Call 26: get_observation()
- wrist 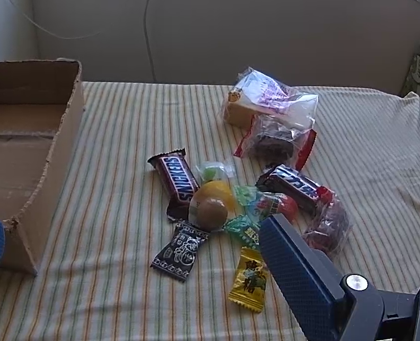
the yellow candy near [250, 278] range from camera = 23 cm
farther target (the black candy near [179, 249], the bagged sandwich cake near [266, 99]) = The bagged sandwich cake
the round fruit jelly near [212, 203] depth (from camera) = 26 cm
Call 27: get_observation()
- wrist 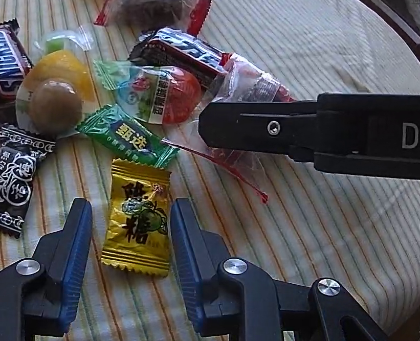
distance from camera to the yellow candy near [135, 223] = 12 cm
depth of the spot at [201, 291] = 8 cm
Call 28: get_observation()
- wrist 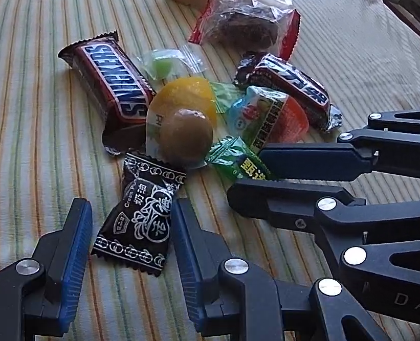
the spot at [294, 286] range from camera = 9 cm
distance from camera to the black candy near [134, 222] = 12 cm
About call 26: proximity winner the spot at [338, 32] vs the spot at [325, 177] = The spot at [325, 177]
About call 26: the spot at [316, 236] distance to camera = 23 cm
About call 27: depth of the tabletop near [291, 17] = 31 cm
